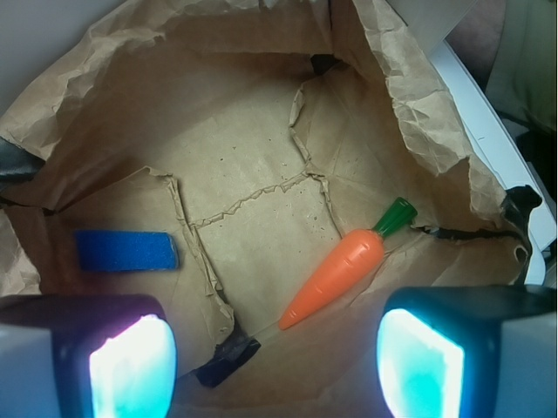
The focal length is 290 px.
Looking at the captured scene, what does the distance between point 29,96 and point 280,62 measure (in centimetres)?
17.3

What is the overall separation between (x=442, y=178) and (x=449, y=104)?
0.115 ft

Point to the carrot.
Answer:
(336,279)

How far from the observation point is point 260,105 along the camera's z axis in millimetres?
236

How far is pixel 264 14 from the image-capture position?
0.526 feet

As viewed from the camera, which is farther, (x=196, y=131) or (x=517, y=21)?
(x=517, y=21)

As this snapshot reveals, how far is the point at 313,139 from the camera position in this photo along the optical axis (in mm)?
230

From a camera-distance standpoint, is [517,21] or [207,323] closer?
[207,323]

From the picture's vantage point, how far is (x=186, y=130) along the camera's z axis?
0.758 feet

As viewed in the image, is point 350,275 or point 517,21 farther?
point 517,21

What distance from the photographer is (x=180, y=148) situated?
23.0cm

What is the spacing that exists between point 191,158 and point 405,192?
0.173 metres

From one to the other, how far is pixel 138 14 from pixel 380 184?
203 millimetres

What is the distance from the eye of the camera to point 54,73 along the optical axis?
14.1 cm

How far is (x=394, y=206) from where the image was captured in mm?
201

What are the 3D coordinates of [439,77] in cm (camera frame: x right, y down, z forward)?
(8.3, -6.4, 13.1)

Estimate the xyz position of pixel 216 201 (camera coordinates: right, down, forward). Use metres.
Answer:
(-0.038, -0.009, 0.227)

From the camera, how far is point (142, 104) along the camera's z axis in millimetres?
208
